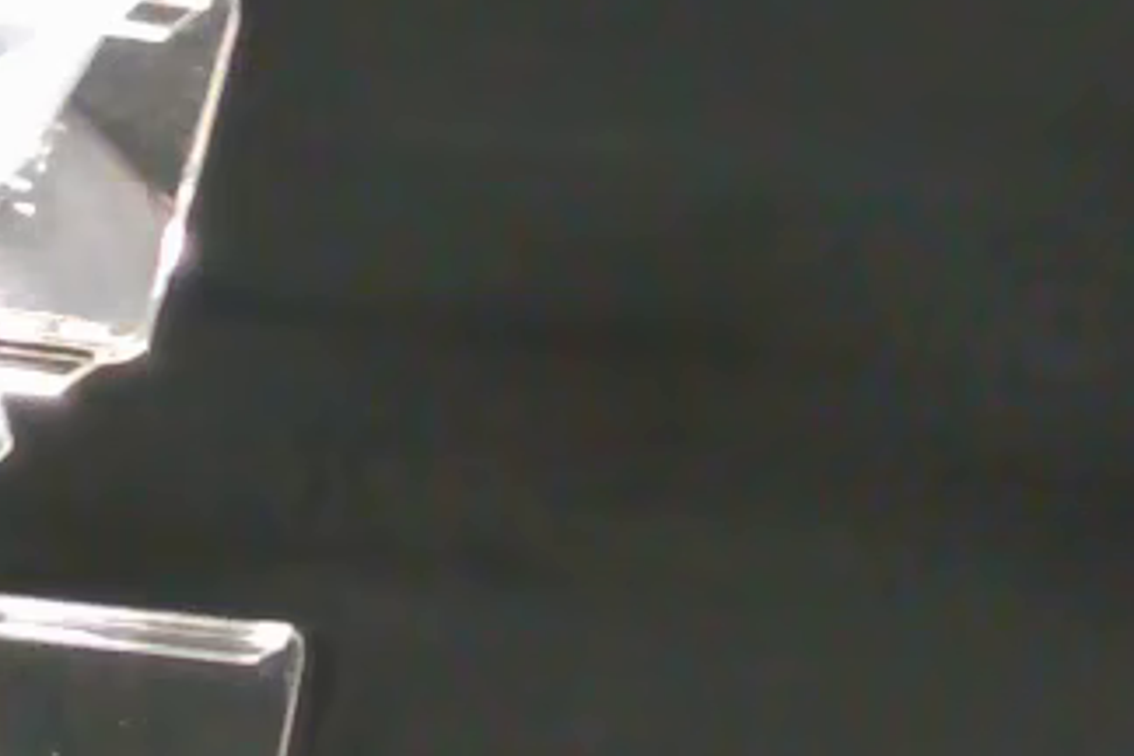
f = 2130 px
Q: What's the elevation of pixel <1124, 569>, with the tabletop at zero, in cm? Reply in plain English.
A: Relative to the tabletop, the height of pixel <1124, 569> is 0 cm.
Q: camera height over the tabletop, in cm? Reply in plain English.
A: The lens's height over the tabletop is 39 cm.
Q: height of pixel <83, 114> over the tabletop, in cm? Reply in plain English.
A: Pixel <83, 114> is 19 cm above the tabletop.
